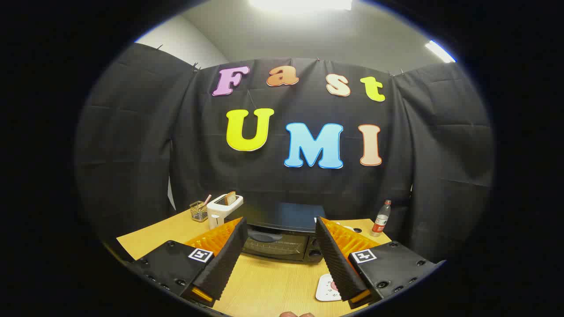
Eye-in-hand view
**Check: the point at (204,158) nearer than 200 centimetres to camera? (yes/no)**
yes

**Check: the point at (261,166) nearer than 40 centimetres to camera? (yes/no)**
no

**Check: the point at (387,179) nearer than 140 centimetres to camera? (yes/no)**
yes

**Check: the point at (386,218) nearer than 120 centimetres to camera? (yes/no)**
yes

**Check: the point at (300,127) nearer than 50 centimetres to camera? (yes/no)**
no

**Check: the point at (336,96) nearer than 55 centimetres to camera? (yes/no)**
no

